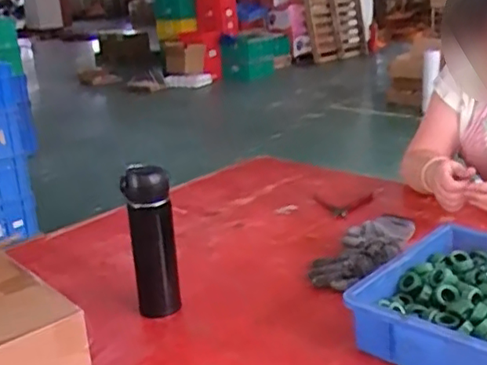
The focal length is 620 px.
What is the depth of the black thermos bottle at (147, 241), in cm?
88.7
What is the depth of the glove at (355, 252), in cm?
102.7
